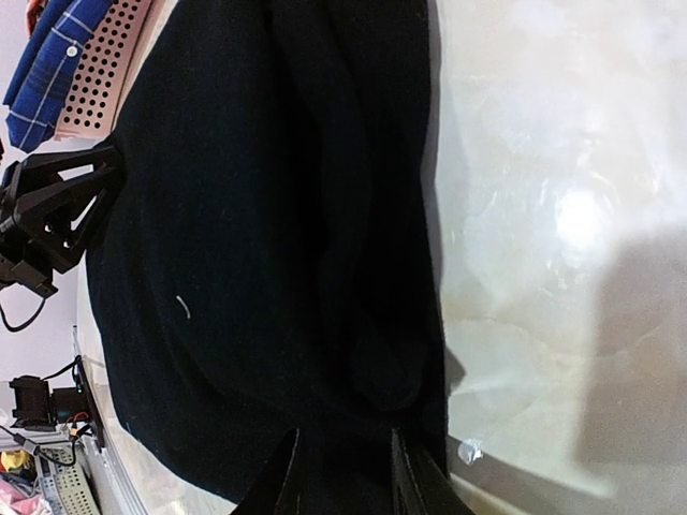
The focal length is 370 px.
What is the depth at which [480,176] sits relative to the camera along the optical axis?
0.089m

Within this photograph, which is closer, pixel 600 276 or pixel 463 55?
pixel 600 276

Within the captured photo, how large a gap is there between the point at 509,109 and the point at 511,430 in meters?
0.083

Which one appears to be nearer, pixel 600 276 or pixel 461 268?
pixel 600 276

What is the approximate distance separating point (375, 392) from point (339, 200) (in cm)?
5.4

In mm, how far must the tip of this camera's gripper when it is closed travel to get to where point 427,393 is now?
26

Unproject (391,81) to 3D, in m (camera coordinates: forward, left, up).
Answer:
(0.100, -0.014, 0.052)

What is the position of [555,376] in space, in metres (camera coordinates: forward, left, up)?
(0.074, -0.050, -0.028)

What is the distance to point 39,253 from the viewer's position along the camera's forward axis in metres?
0.196

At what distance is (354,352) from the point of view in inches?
3.94

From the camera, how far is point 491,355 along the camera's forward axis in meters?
0.085

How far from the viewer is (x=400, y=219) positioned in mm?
100

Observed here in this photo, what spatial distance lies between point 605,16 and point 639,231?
2.22 inches

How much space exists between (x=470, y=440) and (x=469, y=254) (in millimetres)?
50

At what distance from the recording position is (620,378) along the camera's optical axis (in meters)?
0.063

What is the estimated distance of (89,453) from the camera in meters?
0.589

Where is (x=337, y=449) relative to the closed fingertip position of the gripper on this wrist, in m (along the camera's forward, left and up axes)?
(0.013, 0.004, -0.009)

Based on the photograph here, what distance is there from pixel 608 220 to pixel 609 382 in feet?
0.120

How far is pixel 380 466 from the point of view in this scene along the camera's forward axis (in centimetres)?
10.0

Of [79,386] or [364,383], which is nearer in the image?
[364,383]

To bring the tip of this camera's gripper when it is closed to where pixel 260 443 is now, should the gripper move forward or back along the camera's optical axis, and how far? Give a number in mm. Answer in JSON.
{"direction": "forward", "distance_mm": 36}

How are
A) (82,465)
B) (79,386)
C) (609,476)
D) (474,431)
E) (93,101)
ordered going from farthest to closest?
(82,465)
(79,386)
(93,101)
(474,431)
(609,476)

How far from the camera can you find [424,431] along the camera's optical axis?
9.4 centimetres

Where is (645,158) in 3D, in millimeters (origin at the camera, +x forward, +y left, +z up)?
(61, -67, 22)

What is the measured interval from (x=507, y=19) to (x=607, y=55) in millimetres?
31

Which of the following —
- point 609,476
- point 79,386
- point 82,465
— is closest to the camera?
point 609,476

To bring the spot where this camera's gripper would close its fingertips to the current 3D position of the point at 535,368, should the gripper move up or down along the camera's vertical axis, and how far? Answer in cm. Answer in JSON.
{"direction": "up", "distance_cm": 2.6}
